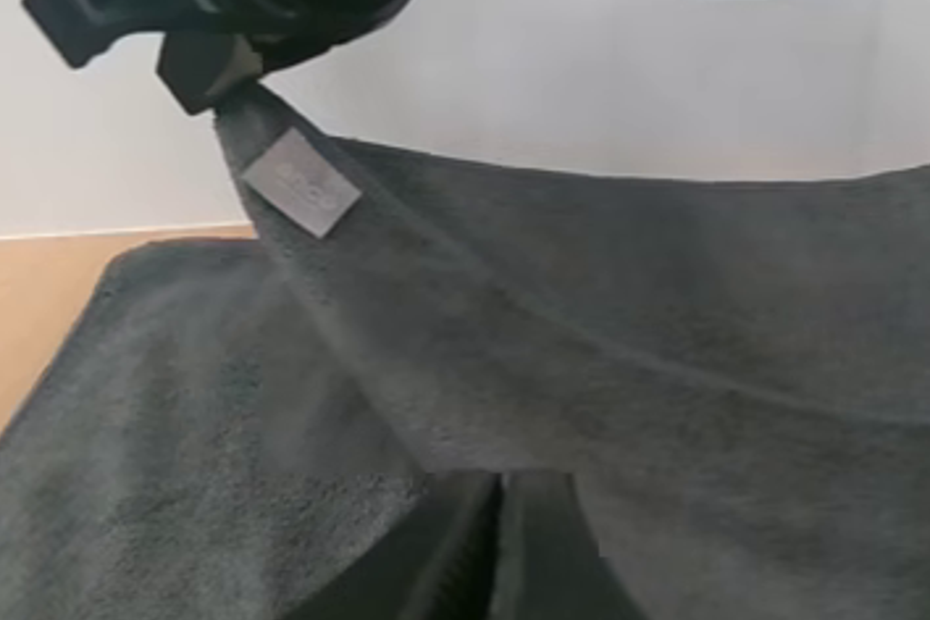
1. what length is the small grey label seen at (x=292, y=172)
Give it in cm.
3.3 centimeters
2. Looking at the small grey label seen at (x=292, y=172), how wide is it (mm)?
21 millimeters
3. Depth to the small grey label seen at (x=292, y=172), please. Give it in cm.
33.2 centimeters
